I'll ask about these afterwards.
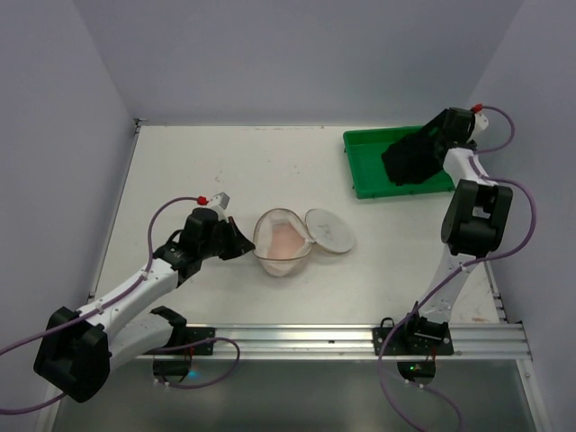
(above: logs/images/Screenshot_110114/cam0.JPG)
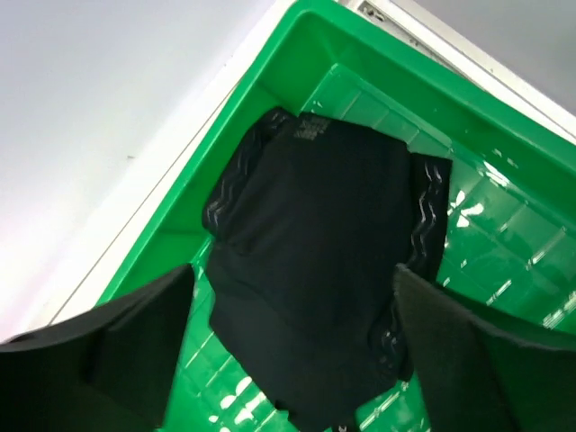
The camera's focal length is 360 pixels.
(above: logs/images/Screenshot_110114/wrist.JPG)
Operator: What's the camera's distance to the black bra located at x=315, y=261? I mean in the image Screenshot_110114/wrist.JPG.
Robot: 23.0 centimetres.
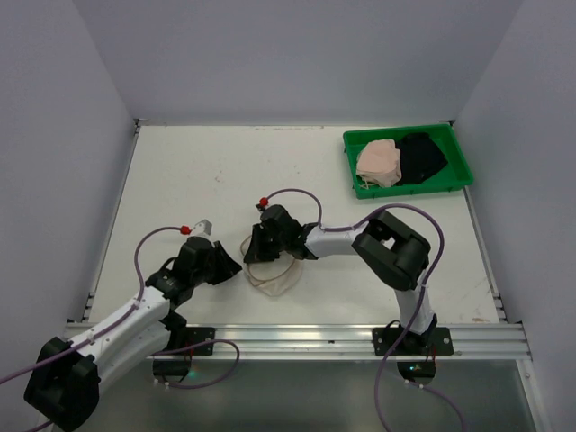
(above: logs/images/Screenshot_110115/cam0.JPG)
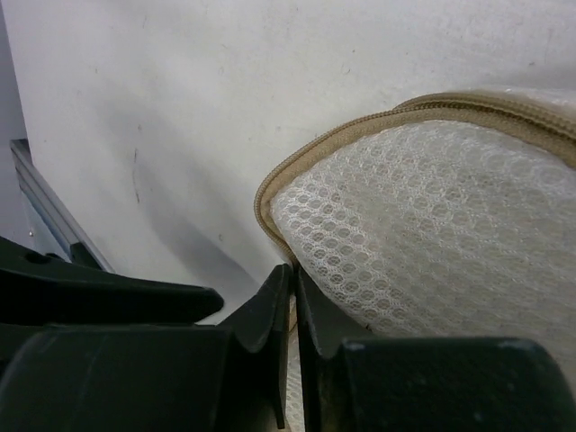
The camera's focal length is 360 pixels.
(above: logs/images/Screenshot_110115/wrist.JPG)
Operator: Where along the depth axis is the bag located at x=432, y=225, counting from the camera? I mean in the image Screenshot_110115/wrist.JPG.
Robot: 9.8 centimetres.
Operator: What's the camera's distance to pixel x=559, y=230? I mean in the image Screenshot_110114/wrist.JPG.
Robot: 20.3 centimetres.
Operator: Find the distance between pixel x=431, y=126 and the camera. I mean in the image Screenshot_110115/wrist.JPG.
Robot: 9.6 centimetres.
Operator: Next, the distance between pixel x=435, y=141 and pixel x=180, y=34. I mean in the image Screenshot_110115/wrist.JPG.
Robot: 13.7 centimetres.
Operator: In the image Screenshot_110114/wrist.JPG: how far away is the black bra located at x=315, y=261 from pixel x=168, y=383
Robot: 12.6 centimetres.
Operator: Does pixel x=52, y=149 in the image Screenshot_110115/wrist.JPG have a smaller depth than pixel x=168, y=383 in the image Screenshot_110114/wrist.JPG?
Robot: No.
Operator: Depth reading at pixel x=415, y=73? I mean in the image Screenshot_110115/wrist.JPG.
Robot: 10.2 centimetres.
